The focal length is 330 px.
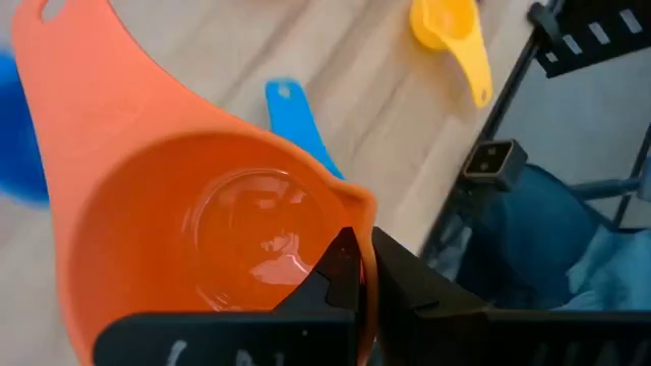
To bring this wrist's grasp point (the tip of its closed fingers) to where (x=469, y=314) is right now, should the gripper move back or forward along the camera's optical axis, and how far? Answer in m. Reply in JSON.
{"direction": "back", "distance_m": 0.070}

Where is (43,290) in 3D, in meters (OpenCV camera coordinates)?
(-0.192, 0.070, 0.219)

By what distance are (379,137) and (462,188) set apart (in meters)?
0.11

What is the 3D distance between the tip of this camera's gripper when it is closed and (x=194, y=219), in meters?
0.07

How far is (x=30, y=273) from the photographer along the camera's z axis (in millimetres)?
216

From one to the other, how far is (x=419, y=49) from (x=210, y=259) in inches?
11.98

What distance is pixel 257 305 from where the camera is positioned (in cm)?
13.3

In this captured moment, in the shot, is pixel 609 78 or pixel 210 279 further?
pixel 609 78

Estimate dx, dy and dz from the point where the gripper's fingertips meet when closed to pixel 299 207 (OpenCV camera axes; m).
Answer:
(-0.022, -0.011, 0.022)

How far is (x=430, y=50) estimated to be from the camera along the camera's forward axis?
0.34 meters

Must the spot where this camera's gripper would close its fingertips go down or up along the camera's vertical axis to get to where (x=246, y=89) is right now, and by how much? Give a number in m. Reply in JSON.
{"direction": "up", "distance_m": 0.099}

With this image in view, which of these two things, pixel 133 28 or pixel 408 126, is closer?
pixel 133 28

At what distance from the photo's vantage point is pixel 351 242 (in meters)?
0.09

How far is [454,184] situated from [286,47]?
22.2 centimetres

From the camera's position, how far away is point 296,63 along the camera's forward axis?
0.29 meters

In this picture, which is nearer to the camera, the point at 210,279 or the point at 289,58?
the point at 210,279

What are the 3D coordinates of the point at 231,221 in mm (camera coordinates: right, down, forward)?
(-39, 14, 133)

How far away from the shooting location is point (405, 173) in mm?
332

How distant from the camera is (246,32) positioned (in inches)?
10.71

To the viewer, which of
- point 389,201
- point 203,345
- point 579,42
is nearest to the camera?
point 203,345

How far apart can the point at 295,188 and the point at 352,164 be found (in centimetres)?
18.4

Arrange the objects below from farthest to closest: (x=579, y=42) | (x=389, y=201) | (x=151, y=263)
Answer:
(x=579, y=42) > (x=389, y=201) > (x=151, y=263)

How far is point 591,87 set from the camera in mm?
1866

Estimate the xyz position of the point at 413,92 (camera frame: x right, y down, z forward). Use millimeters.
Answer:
(87, -97, 336)

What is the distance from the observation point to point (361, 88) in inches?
12.33

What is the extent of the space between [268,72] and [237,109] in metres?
0.04

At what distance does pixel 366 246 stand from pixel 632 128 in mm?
2699
